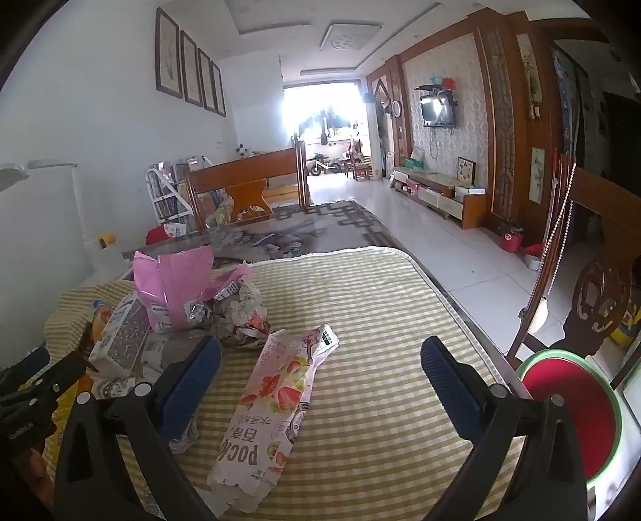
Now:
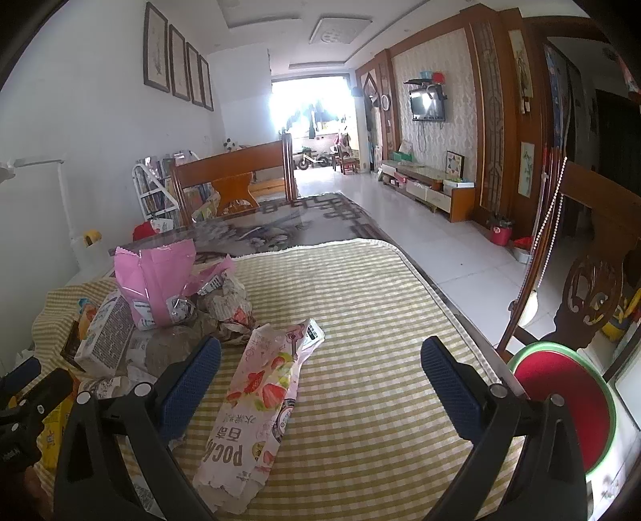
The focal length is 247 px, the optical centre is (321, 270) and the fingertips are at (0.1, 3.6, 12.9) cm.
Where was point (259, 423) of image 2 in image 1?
[275, 424]
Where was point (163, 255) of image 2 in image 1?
[182, 261]
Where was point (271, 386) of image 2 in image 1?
[287, 389]
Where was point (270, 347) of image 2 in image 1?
[285, 351]
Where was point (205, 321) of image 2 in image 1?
[221, 325]
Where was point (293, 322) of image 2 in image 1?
[308, 327]
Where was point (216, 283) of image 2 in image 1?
[233, 289]
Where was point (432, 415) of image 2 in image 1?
[442, 419]
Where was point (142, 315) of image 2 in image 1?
[159, 318]
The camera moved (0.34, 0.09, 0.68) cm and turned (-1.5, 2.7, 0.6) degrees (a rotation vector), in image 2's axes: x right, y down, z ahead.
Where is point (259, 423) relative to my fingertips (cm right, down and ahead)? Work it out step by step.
In image 1: (275, 424)
Lens distortion: too large to triangulate
Depth ≈ 13.2 cm
Right of the camera ≈ -3.9 cm
Down from the camera ≈ 9.8 cm
From the fingertips = (right, down, depth) - fingertips = (-3.9, 9.8, 13.2) - (0.1, 3.6, 12.9) = (-4.0, 6.2, 0.3) cm
Between the fingers? no
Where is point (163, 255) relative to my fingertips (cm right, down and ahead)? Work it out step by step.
In image 1: (182, 261)
Lens distortion: too large to triangulate
Depth ≈ 18.3 cm
Right of the camera ≈ -13.7 cm
Down from the camera ≈ -1.3 cm
From the fingertips = (right, down, depth) - fingertips = (-13.7, -1.3, 18.3) - (0.1, 3.6, 12.9) = (-13.8, -4.9, 5.4) cm
Between the fingers? no
